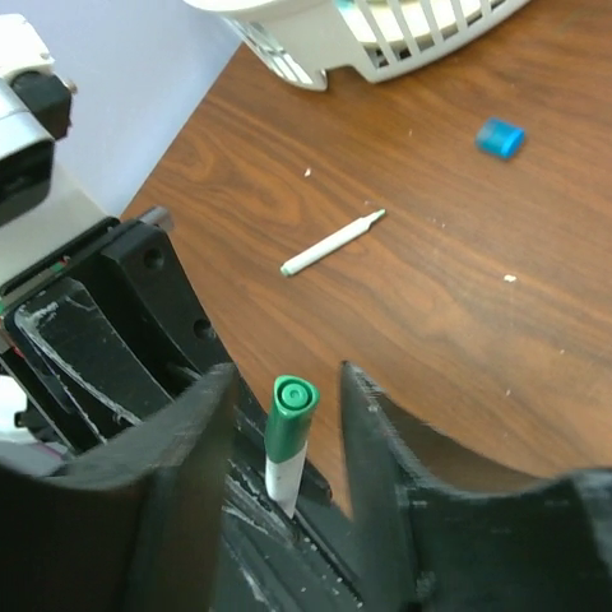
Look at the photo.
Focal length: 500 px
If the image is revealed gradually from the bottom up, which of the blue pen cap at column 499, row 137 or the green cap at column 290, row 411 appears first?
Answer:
the green cap
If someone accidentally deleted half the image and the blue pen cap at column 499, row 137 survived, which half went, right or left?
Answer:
left
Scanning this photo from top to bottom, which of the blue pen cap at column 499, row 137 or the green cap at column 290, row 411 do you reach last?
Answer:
the green cap
